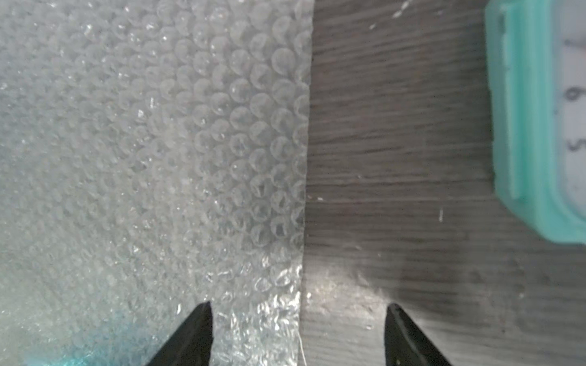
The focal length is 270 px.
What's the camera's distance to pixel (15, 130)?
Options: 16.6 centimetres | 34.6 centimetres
16.6 centimetres
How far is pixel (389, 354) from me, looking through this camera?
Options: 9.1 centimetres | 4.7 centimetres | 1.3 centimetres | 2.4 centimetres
9.1 centimetres
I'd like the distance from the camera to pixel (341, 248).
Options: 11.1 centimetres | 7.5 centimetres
11.1 centimetres
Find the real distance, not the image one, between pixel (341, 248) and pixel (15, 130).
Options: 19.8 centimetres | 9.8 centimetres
19.8 centimetres
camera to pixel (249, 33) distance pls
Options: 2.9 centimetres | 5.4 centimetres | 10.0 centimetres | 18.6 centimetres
10.0 centimetres
